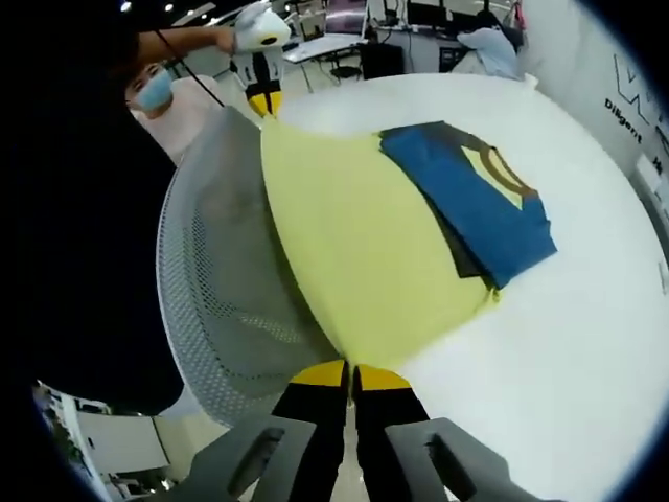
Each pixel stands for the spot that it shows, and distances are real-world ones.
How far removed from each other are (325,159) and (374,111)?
22.1 cm

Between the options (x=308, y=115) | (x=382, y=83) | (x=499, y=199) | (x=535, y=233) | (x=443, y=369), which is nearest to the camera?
(x=443, y=369)

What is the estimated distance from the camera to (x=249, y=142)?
30.2 cm

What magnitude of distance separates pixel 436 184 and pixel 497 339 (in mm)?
230

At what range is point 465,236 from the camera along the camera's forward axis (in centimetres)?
25.8

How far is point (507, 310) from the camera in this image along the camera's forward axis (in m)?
0.21

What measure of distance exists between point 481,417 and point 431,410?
0.214 ft

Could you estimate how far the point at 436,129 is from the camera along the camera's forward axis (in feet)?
1.17

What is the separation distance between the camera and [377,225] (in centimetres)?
26.5

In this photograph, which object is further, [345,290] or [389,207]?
[389,207]

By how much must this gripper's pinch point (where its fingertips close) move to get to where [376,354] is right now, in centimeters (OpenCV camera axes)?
(1.9, 3.6, 7.7)

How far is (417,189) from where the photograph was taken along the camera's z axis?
29.8 cm

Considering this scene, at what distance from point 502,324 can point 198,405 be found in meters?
0.30

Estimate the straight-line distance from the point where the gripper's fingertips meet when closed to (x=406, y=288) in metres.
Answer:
0.12

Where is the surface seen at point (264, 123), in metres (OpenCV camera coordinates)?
(-0.122, -0.206, 0.268)

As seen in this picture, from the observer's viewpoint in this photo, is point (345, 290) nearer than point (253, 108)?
Yes

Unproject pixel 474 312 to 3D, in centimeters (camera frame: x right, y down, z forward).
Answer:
(14.6, 5.8, 21.9)

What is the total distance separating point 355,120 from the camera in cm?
40.3

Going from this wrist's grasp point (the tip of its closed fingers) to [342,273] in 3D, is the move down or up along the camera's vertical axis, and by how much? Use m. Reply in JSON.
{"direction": "up", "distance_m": 0.042}

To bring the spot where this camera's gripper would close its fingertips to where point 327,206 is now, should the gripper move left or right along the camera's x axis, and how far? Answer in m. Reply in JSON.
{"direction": "left", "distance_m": 0.036}

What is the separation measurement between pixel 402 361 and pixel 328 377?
0.470 ft

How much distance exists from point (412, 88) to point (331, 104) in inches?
9.45

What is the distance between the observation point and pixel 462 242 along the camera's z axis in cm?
25.5

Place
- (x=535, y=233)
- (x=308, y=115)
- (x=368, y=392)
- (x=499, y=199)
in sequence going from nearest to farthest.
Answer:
1. (x=368, y=392)
2. (x=535, y=233)
3. (x=499, y=199)
4. (x=308, y=115)

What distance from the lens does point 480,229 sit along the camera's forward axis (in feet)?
0.85

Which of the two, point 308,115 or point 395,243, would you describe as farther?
point 308,115

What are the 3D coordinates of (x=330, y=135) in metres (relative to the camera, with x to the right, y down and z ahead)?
(-0.031, -0.250, 0.387)
